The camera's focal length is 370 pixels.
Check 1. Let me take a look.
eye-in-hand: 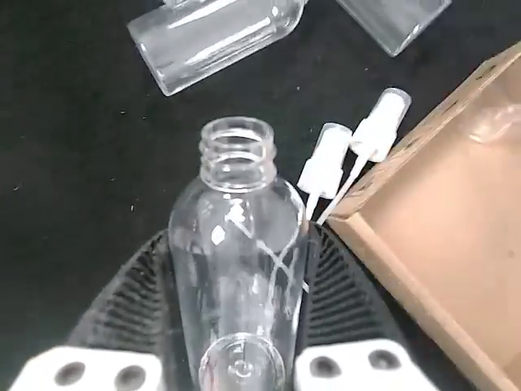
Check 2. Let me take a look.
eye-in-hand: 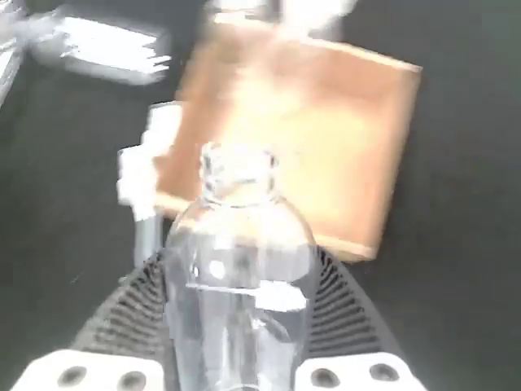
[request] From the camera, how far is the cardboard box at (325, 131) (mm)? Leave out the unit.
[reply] 305
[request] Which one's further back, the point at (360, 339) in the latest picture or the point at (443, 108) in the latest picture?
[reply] point at (443, 108) in the latest picture
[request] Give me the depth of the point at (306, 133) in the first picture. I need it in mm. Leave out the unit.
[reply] 224
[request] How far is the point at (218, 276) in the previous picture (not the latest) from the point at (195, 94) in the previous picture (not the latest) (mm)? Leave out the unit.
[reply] 142
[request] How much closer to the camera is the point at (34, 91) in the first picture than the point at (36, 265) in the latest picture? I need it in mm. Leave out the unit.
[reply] 55
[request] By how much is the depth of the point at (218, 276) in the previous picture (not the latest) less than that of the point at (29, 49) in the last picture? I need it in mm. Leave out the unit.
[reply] 197
